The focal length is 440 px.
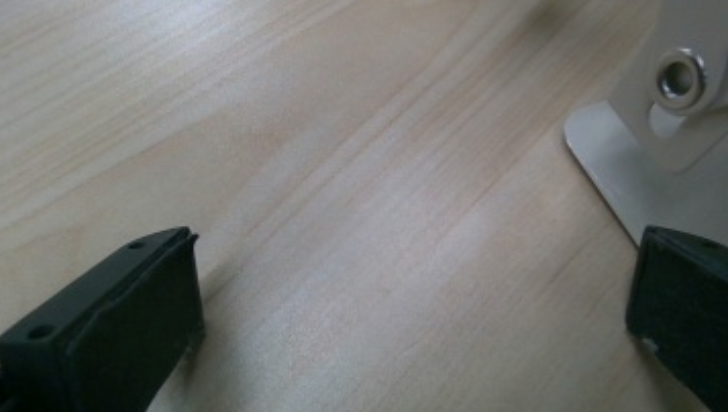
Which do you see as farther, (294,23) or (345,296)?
(294,23)

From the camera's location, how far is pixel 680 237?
0.256ft

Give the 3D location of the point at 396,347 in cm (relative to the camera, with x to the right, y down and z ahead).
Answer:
(0.7, 3.1, 9.7)

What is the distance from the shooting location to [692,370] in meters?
0.072

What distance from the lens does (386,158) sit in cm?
12.0

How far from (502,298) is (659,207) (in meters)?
0.049

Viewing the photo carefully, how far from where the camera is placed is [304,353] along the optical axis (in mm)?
97

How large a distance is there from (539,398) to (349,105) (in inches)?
3.49

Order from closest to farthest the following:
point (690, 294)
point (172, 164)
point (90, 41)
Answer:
point (690, 294) → point (172, 164) → point (90, 41)

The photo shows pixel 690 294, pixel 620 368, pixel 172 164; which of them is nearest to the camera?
pixel 690 294

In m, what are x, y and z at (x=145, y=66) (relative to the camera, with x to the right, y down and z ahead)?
(-0.066, -0.042, 0.135)

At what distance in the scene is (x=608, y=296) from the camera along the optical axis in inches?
4.02

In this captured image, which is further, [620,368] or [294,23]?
[294,23]

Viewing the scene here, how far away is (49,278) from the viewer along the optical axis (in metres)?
0.104

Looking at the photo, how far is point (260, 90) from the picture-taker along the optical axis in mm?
130

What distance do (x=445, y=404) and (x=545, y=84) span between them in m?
0.095

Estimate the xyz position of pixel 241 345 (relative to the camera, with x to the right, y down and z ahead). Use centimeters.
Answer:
(-2.7, 3.1, 9.7)

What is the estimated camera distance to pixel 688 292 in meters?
0.072

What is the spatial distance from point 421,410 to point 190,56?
4.68 inches

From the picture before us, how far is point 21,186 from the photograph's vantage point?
0.116 meters

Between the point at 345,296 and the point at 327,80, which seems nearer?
the point at 345,296

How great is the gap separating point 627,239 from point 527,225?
0.025m
